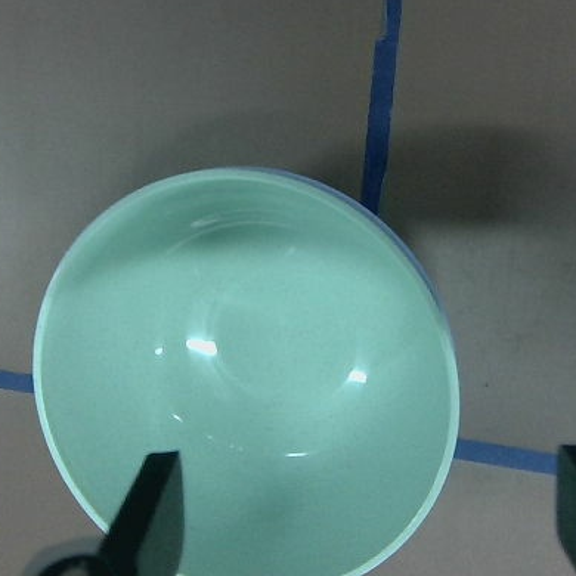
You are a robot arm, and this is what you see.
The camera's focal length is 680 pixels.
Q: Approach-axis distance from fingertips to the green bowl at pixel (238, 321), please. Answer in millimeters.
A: 147 millimeters.
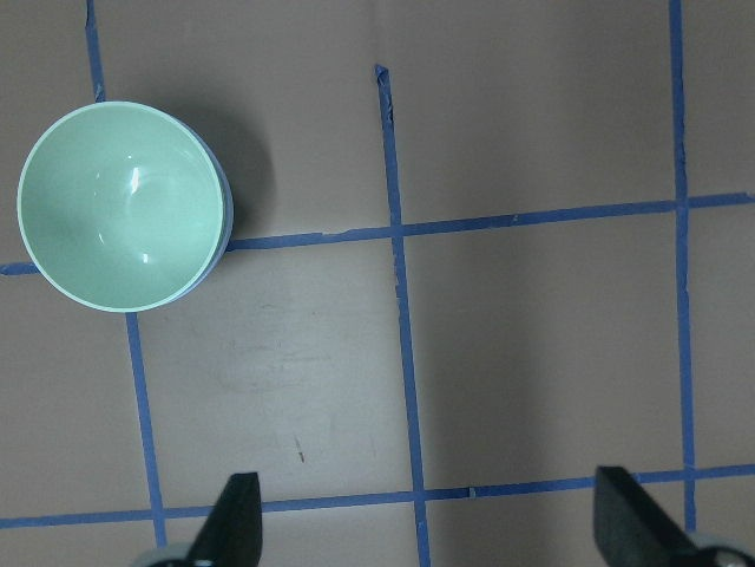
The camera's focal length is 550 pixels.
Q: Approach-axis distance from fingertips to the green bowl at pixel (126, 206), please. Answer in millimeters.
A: 310 millimeters.
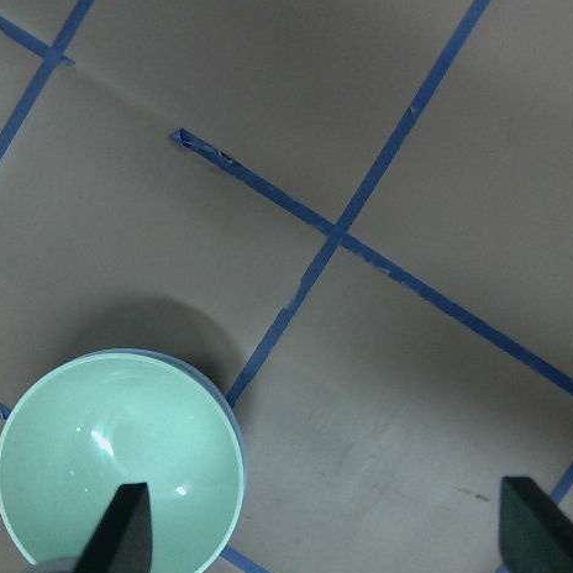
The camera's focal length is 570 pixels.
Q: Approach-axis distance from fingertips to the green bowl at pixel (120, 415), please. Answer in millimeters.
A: 243 millimeters.
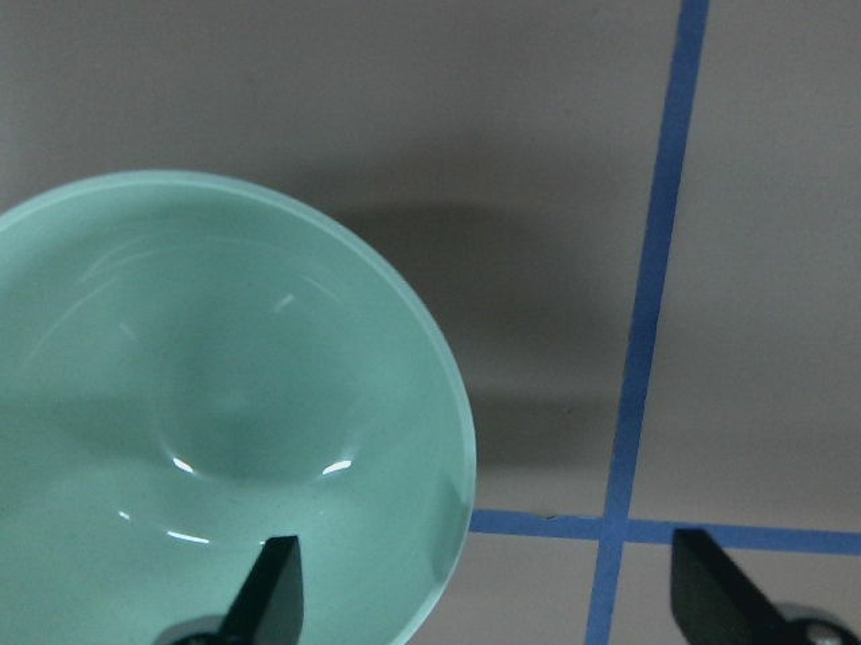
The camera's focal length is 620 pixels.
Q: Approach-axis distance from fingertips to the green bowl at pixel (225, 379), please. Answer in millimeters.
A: 55 millimeters.
